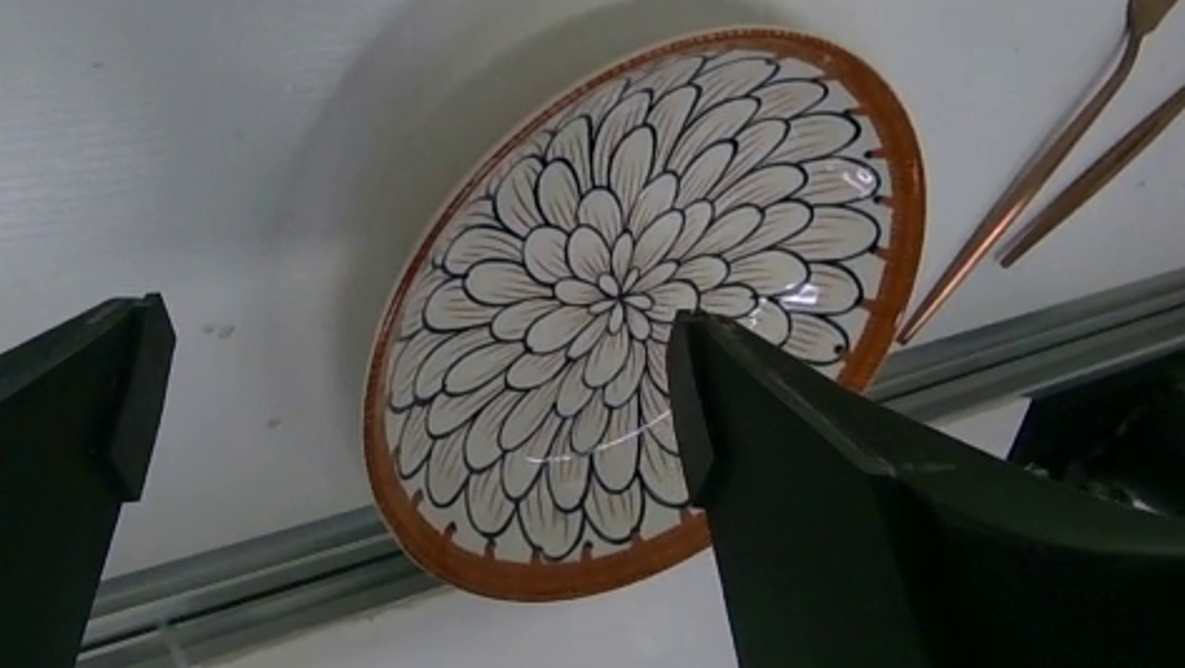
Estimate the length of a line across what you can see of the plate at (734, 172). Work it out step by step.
Physical size ~ 19.7 cm
Edge pixels: (401, 544), (872, 74)
Size in the image = sqrt((872 - 401)**2 + (544 - 74)**2) = 665 px
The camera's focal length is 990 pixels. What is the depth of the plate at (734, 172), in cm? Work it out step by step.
Depth = focal length * physical size / size in the image = 990 * 19.7 / 665 = 29.3 cm
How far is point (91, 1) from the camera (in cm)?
22.4
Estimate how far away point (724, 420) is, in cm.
12.8
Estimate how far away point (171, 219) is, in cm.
25.6
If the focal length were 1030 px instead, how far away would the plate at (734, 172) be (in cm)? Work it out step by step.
Depth = focal length * physical size / size in the image = 1030 * 19.7 / 665 = 30.5 cm
